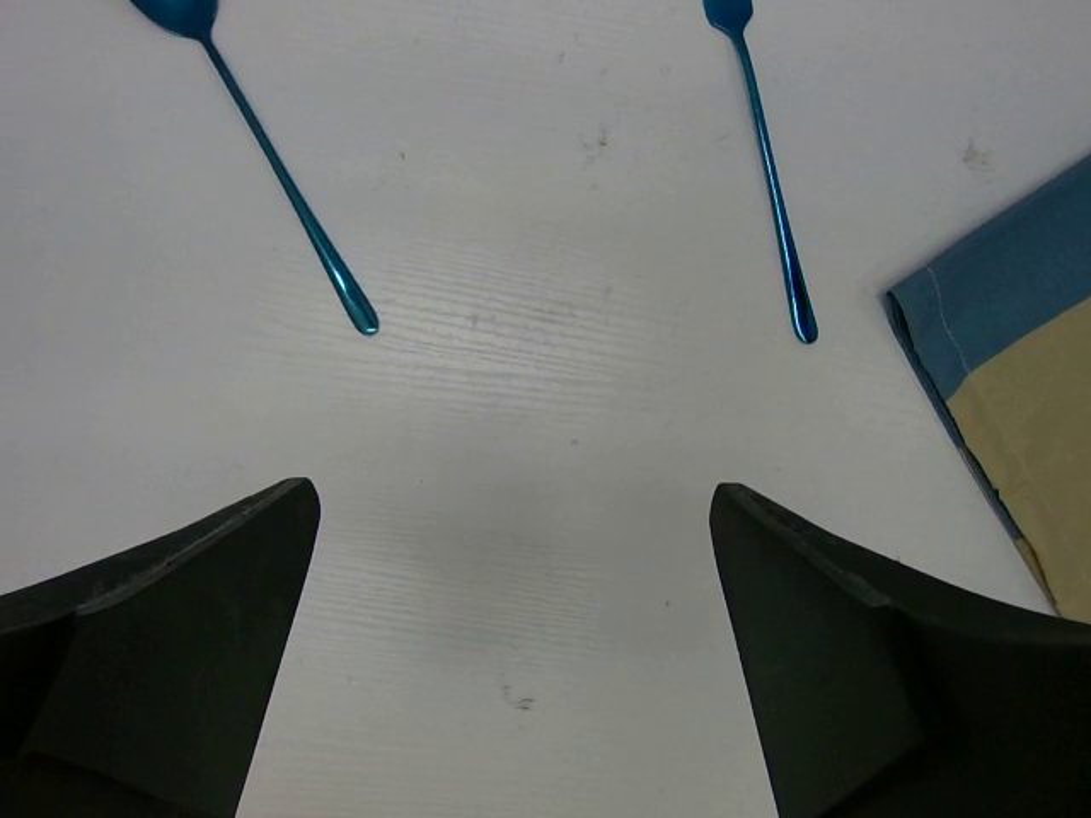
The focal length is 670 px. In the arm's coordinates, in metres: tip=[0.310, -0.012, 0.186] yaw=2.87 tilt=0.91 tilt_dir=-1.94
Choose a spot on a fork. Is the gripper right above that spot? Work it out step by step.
Fork: at (767, 171)
Spot straight below the gripper: (488, 462)
Gap right in the picture ~ 0.136 m
Gap up in the picture ~ 0.143 m
Picture right, in the arm's axes = (cos(yaw), sin(yaw)) = (cos(2.87), sin(2.87)) = (-0.963, 0.268)
Picture up, in the arm's axes = (-sin(yaw), cos(yaw)) = (-0.268, -0.963)
Move = gap right * picture right + gap up * picture up = 0.136 * (-0.963, 0.268) + 0.143 * (-0.268, -0.963) = (-0.169, -0.101) m
New position = tip + move = (0.310, -0.012) + (-0.169, -0.101) = (0.141, -0.113) m
Length of the move = sqrt((-0.169)**2 + (-0.101)**2) = 0.197 m
Lined up (within 0.02 m)? 0.197 >= 0.02, so no
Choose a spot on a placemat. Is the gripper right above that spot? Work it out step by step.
Placemat: at (1023, 392)
Spot straight below the gripper: (488, 462)
Gap right in the picture ~ 0.272 m
Gap up in the picture ~ 0.034 m
Picture right, in the arm's axes = (cos(yaw), sin(yaw)) = (cos(2.87), sin(2.87)) = (-0.963, 0.268)
Picture up, in the arm's axes = (-sin(yaw), cos(yaw)) = (-0.268, -0.963)
Move = gap right * picture right + gap up * picture up = 0.272 * (-0.963, 0.268) + 0.034 * (-0.268, -0.963) = (-0.271, 0.040) m
New position = tip + move = (0.310, -0.012) + (-0.271, 0.040) = (0.039, 0.028) m
Length of the move = sqrt((-0.271)**2 + 0.040**2) = 0.274 m
Lined up (within 0.02 m)? 0.274 >= 0.02, so no
